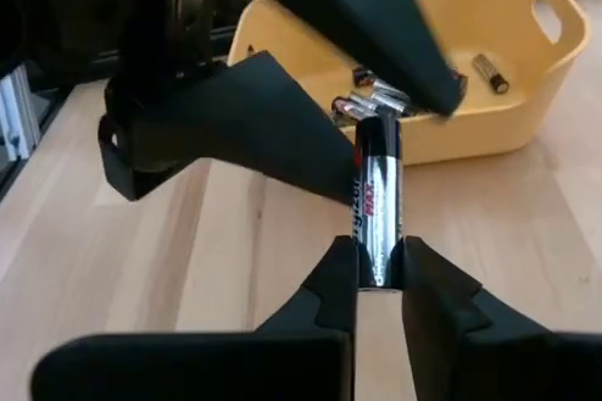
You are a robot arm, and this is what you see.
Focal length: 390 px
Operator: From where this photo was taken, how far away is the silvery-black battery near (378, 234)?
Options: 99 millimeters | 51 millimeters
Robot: 99 millimeters
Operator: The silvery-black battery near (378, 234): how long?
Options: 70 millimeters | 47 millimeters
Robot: 47 millimeters
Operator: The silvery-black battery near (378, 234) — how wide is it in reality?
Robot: 12 millimeters.
